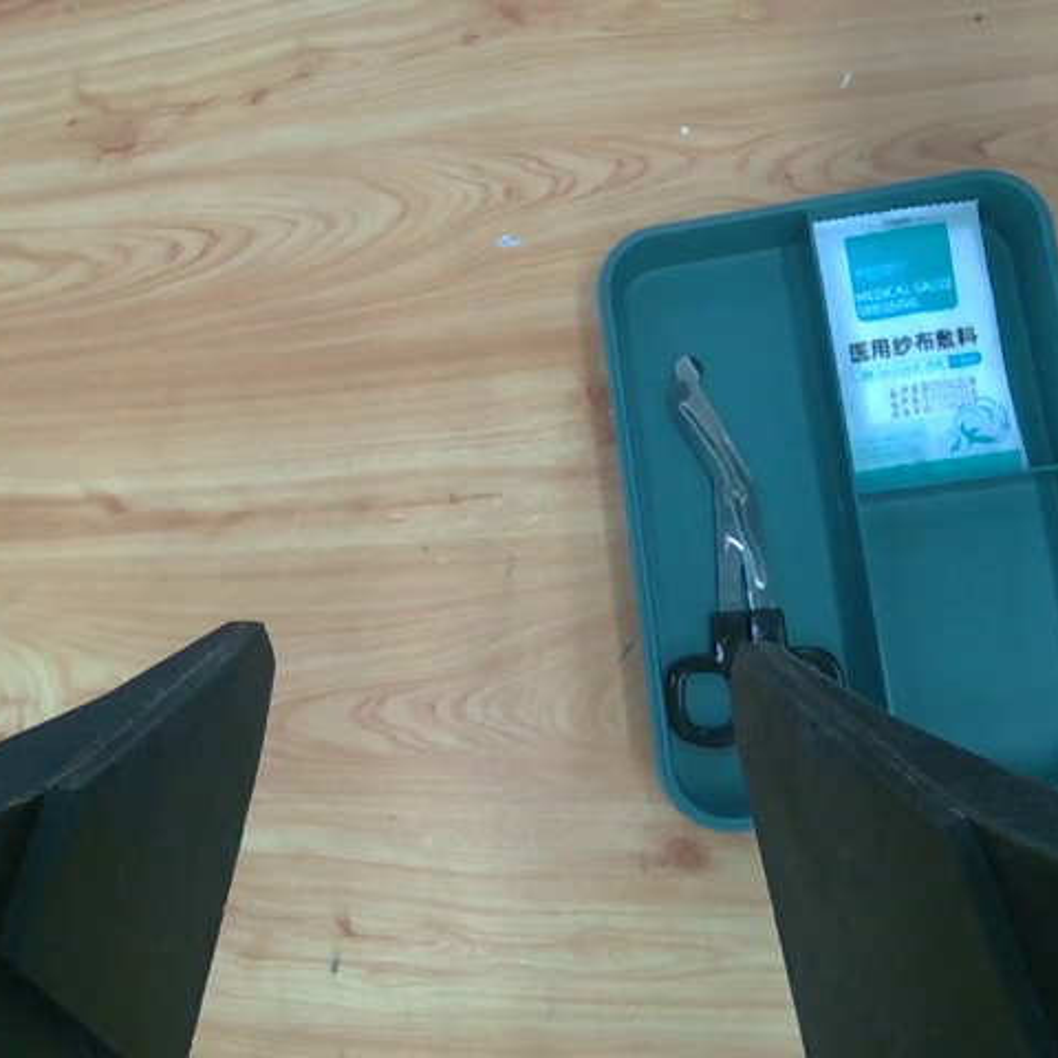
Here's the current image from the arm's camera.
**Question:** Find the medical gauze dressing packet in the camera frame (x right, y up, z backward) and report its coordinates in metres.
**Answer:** (0.152, 0.046, -0.337)

